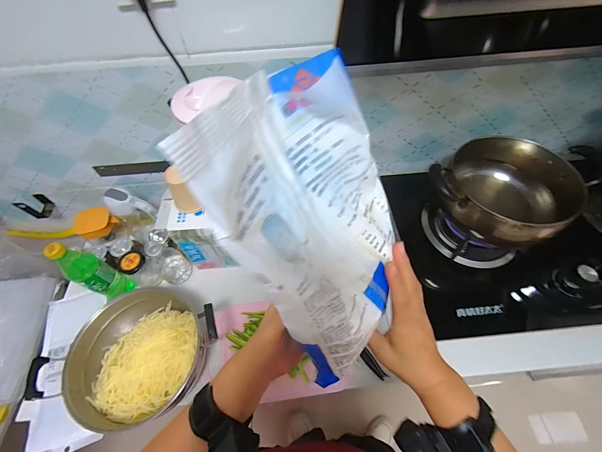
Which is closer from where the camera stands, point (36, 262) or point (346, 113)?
point (346, 113)

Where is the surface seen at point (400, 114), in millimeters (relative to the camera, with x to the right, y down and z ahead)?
(222, -247, 607)

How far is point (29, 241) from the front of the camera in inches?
28.86

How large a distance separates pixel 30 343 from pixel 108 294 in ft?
0.69

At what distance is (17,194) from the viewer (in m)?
0.71

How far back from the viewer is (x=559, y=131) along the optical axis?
688 mm

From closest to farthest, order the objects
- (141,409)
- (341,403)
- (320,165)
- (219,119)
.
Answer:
1. (219,119)
2. (320,165)
3. (141,409)
4. (341,403)

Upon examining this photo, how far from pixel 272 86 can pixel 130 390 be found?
607 mm

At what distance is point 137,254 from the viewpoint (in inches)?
25.31

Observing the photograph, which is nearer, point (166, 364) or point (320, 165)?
point (320, 165)

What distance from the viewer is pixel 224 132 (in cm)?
15.4

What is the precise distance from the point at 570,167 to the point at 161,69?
0.80 metres

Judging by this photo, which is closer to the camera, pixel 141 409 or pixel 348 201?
pixel 348 201

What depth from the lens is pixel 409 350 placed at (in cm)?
30.3

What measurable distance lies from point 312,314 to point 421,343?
0.526 ft

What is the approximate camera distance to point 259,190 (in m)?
0.20

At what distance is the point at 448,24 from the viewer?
0.68 meters

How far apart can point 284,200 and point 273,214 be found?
19 millimetres

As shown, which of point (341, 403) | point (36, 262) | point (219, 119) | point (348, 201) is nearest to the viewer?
point (219, 119)

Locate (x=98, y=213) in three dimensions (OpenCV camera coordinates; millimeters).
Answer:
(-517, -32, 695)

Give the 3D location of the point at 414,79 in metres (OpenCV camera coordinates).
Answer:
(0.223, -0.289, 0.537)

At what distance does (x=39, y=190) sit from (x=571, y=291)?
4.189 feet

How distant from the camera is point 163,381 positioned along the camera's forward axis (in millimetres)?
537
